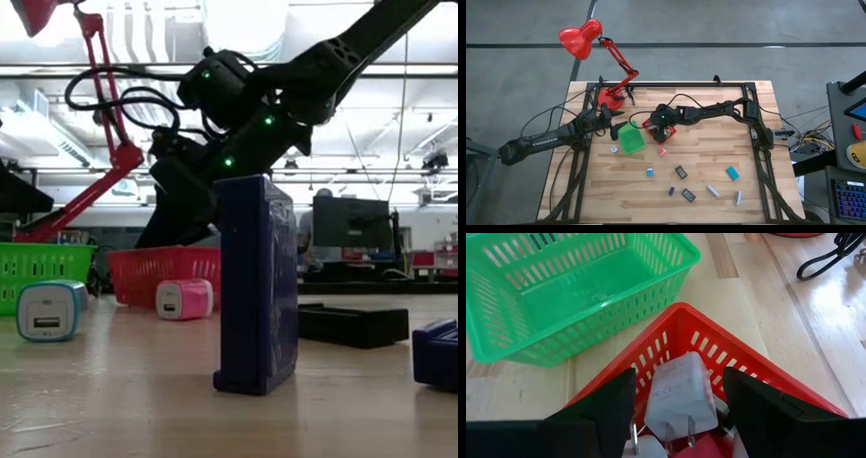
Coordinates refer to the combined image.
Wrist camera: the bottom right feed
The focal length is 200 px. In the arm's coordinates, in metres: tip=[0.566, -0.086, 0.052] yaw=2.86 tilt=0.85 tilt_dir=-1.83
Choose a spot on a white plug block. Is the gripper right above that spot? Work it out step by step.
White plug block: pixel (681, 391)
Going straight down, the gripper lands at: (684, 385)
Gap right in the image ≈ -0.002 m
Gap up in the image ≈ -0.003 m
Image right, in the arm's axes = (cos(yaw), sin(yaw)) = (cos(2.86), sin(2.86)) = (-0.961, 0.278)
Image up, in the arm's axes = (-sin(yaw), cos(yaw)) = (-0.278, -0.961)
Move = gap right × image right + gap up × image up = -0.002 × (-0.961, 0.278) + (-0.003) × (-0.278, -0.961) = (0.003, 0.002) m
Target = tip + move = (0.566, -0.086) + (0.003, 0.002) = (0.569, -0.084) m
Length of the move = √(0.003² + 0.002²) = 0.004 m
Lined up (within 0.02 m)? 0.004 < 0.02, so yes
